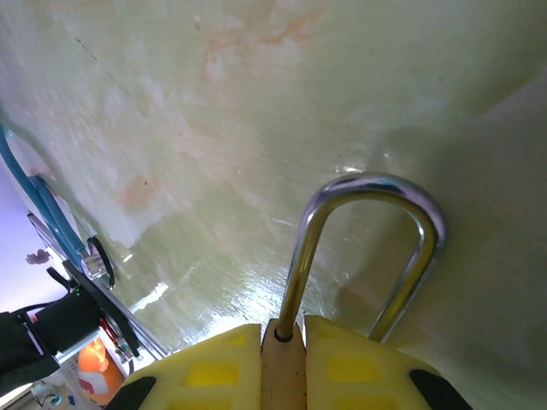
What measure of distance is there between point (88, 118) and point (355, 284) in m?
0.138

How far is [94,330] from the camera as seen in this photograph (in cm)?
41.5

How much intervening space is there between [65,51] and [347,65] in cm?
12.9

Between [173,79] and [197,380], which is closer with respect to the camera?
[197,380]

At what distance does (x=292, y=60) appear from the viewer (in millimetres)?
60

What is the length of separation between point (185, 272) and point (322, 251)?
0.308 feet

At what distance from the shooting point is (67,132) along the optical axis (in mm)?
182

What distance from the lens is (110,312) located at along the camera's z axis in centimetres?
37.6

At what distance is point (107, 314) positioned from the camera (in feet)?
1.260

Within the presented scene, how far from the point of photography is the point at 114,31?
9.8 centimetres

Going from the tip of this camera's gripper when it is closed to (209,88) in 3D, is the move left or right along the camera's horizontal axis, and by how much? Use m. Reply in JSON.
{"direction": "left", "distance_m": 0.018}

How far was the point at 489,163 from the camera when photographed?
0.151 feet

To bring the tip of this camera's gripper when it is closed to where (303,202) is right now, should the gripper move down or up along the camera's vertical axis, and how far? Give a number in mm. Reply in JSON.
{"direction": "up", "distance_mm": 37}

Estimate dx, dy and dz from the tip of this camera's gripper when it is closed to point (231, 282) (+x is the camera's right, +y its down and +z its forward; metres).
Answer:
(-0.018, -0.008, 0.032)

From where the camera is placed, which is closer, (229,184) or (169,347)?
(229,184)

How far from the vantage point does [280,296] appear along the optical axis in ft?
0.341

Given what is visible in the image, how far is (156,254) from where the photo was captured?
172mm

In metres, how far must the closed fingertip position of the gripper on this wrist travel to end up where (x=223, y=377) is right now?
0.031

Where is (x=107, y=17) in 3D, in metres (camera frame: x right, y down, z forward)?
(-0.050, -0.056, 0.097)

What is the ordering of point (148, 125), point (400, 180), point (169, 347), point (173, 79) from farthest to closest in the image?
point (169, 347), point (148, 125), point (173, 79), point (400, 180)

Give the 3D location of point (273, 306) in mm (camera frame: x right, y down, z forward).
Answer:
(-1, 33, 110)

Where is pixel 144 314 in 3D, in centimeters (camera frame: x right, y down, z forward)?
(-10.9, 9.1, 27.4)

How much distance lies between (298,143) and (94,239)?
24.6 cm

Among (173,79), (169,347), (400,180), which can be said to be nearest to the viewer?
(400,180)

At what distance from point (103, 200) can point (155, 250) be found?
5.2cm

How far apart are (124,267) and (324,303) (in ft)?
0.655
